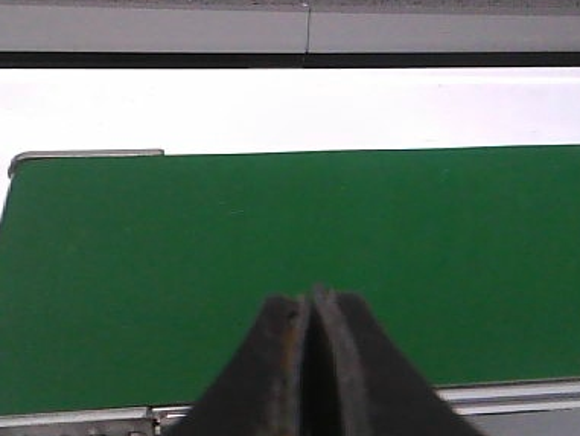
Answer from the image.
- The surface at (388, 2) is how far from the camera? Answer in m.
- 0.549 metres.
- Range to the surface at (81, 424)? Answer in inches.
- 11.6 inches.
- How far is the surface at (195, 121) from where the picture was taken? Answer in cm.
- 53.4 centimetres.
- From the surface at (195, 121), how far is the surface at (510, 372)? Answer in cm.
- 30.1 centimetres.
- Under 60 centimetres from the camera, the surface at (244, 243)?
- Yes.
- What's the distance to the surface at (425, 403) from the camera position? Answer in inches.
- 3.2 inches.
